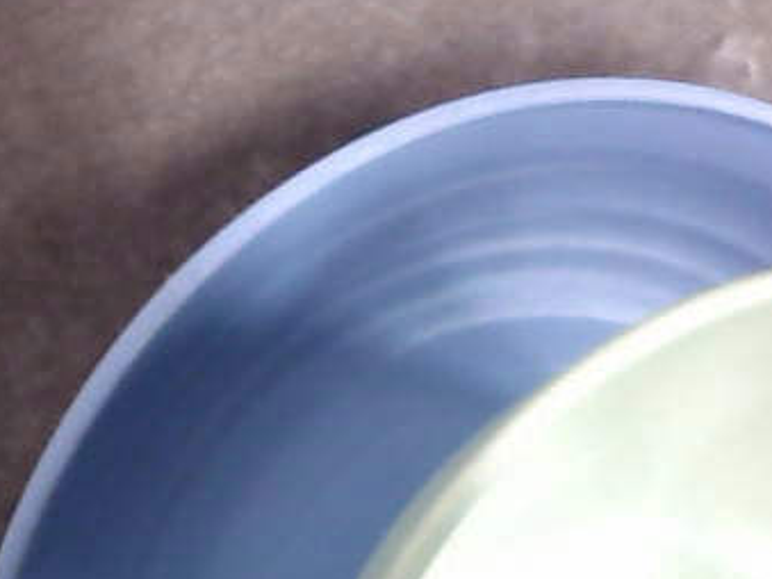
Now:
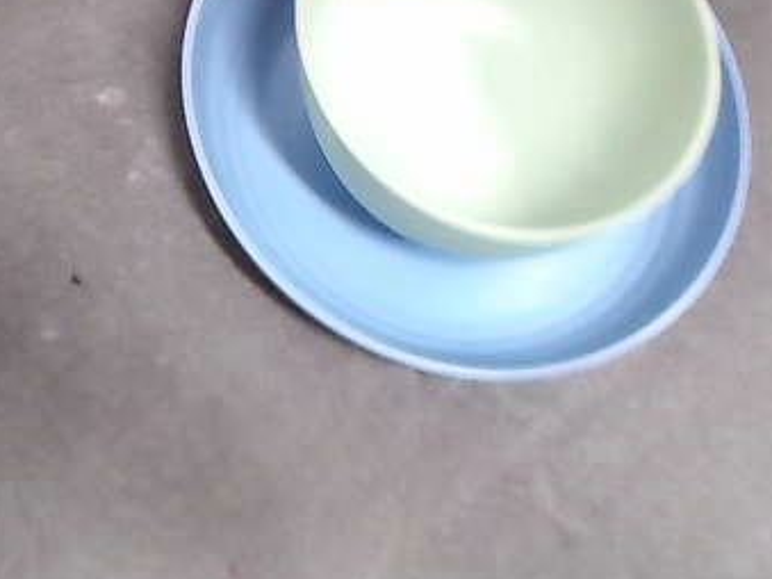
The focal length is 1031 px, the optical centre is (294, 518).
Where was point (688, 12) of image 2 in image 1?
out of view
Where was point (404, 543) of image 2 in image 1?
out of view
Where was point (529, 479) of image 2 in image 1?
out of view
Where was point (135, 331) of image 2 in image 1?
out of view
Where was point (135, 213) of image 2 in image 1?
out of view
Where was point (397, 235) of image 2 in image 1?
out of view
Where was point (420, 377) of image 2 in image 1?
out of view
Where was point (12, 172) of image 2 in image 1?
out of view
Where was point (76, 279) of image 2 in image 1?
out of view
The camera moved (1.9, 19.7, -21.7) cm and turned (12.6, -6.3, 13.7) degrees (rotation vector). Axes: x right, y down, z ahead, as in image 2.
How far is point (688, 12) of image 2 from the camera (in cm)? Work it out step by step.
In image 1: out of view, so can't triangulate
Depth by eye ≈ 35.4 cm
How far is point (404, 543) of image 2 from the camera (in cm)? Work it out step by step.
In image 1: out of view, so can't triangulate
Depth by eye ≈ 34.5 cm
